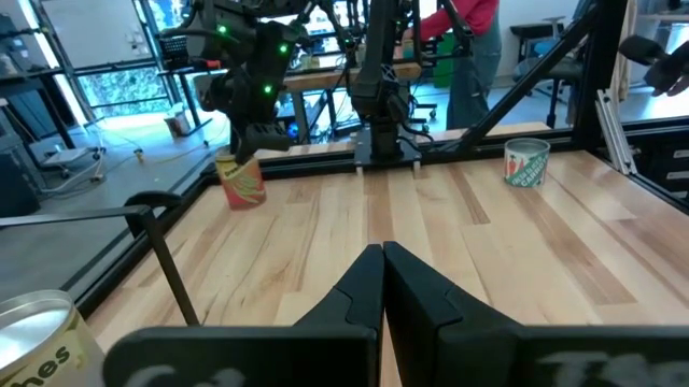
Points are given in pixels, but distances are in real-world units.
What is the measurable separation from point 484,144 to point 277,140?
40.3 cm

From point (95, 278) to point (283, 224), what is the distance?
24.8 cm

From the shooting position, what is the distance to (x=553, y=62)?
1.863 ft

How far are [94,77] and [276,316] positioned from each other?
463.4 cm

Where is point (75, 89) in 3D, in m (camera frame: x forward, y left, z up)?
(3.764, 2.969, 1.171)

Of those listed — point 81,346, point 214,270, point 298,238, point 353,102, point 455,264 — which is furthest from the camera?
point 353,102

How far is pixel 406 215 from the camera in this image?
1.675ft

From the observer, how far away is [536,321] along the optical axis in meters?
0.319

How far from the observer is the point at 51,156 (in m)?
3.373

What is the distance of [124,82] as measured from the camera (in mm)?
3842

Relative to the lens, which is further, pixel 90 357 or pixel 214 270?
pixel 214 270

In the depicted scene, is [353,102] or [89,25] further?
[89,25]

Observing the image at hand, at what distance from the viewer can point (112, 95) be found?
390.3 centimetres

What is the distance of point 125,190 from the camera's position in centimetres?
278.3

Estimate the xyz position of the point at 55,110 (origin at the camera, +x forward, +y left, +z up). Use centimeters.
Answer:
(348.4, 295.5, 87.7)

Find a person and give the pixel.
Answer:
(473,22)

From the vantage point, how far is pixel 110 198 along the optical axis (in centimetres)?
269.1

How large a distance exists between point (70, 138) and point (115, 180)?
3.503 ft
